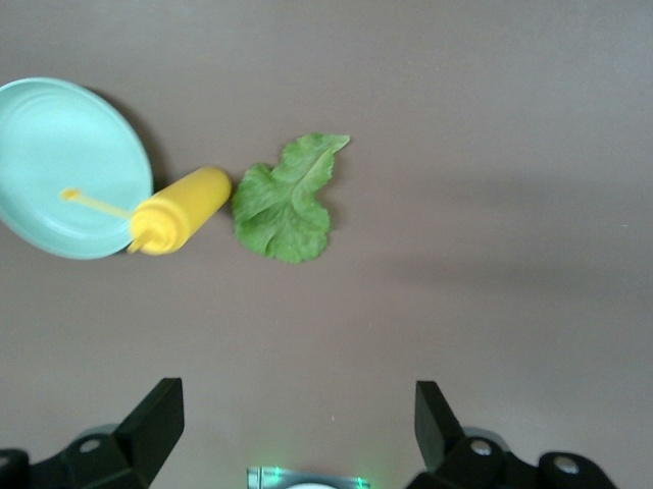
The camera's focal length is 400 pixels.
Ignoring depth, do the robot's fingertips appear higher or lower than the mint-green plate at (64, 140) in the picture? lower
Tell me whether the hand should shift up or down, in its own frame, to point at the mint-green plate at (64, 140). up
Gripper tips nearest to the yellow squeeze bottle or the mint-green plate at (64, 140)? the yellow squeeze bottle
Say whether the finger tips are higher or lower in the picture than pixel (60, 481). higher
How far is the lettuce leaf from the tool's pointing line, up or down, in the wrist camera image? up 0.052 metres
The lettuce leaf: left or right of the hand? left
